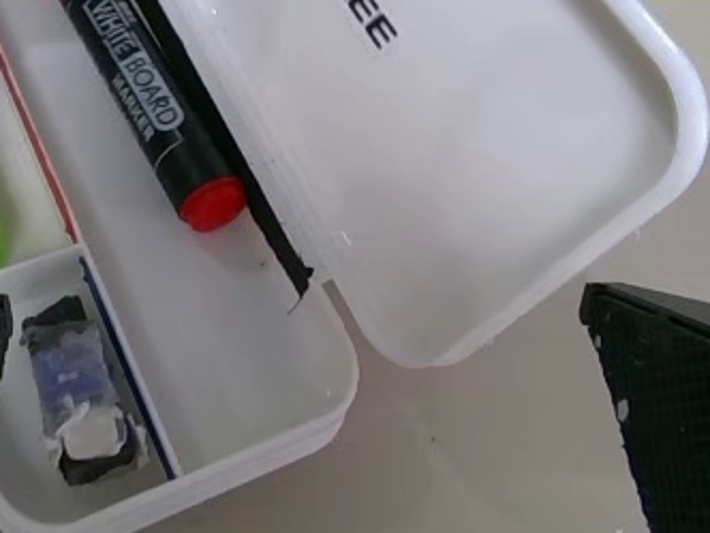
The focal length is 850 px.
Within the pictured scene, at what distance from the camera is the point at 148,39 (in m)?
0.212

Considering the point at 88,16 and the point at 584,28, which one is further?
the point at 88,16

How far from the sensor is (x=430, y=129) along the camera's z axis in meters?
0.185

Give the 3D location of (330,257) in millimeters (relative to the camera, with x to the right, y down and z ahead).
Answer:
(-6, -2, 202)

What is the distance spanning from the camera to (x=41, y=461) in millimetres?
171

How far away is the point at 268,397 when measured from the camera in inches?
7.64

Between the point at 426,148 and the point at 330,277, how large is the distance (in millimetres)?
39

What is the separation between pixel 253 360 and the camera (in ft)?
0.648

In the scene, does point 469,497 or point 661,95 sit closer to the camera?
point 661,95

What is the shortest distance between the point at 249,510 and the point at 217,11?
129 millimetres

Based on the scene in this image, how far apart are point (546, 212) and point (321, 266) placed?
55 millimetres

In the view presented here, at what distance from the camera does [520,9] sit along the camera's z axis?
0.567ft

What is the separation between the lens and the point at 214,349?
196 mm

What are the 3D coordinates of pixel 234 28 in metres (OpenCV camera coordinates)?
(-0.032, -0.063, 0.220)

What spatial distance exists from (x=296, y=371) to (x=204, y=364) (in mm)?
22

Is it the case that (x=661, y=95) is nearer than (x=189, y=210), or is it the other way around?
(x=661, y=95)

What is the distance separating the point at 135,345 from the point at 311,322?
4.2cm

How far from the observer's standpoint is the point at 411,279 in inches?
7.47

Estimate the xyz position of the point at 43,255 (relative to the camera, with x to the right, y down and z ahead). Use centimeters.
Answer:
(-7.4, -0.3, 19.2)

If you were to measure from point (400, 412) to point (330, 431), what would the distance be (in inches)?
0.75

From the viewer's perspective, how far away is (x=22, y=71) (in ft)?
0.714
